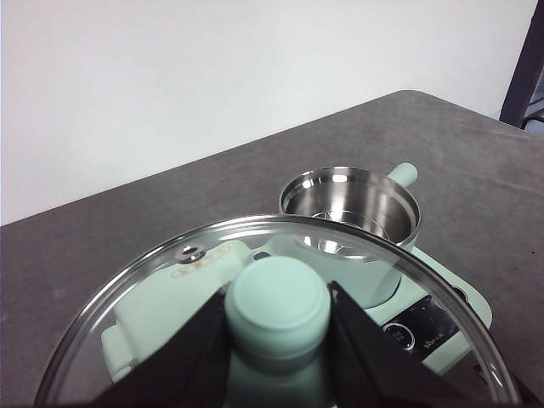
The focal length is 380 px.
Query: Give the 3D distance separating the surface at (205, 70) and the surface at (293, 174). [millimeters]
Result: about 251 millimeters
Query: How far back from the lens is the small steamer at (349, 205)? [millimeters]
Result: about 492 millimeters
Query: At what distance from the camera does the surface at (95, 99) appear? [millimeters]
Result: about 619 millimeters
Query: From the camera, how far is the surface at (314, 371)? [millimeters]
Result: about 108 millimeters
